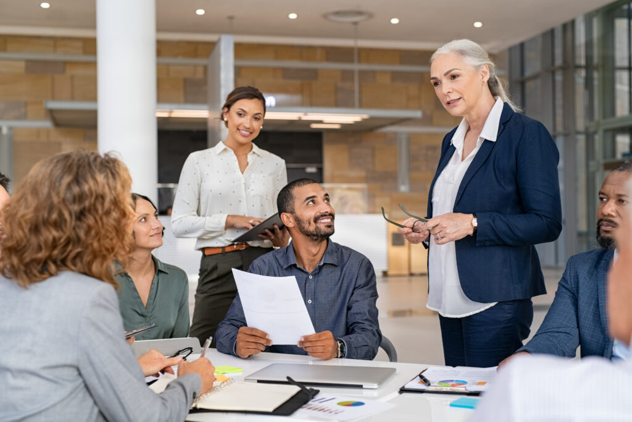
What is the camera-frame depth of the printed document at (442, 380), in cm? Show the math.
Edge pixels: (408, 381), (491, 381)
Real size parallel to the image plane: about 21.8 cm
Size in pixels = 491 - 408 = 83 px
Focal length: about 880 px
Distance from the camera = focal length * real size / size in pixels = 880 * 21.8 / 83 = 231.1 cm
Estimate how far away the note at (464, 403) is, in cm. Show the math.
Edge pixels: (451, 401), (477, 404)
Real size parallel to the image plane: about 6.2 cm
Size in pixels = sqrt((477 - 451)^2 + (404 - 401)^2) = 26 px
Distance from the camera = focal length * real size / size in pixels = 880 * 6.2 / 26 = 209.8 cm
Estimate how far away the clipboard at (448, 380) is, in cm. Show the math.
Edge pixels: (400, 391), (496, 367)
Real size parallel to the image plane: about 26.4 cm
Size in pixels = sqrt((496 - 400)^2 + (391 - 367)^2) = 99 px
Distance from the camera = focal length * real size / size in pixels = 880 * 26.4 / 99 = 234.7 cm
